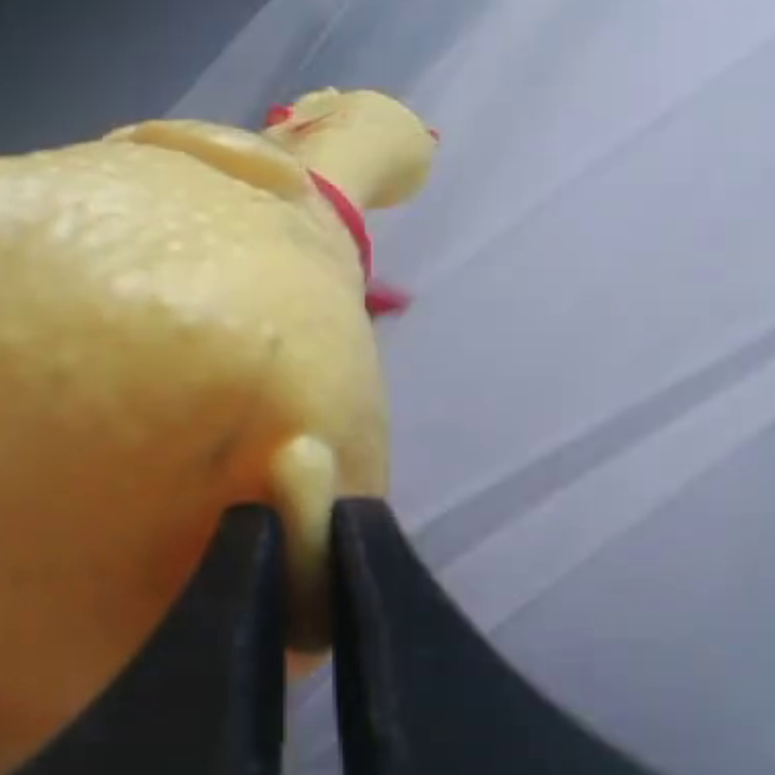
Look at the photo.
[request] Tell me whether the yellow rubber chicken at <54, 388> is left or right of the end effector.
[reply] left
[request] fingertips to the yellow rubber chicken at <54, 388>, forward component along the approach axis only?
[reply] roughly 0.3 inches
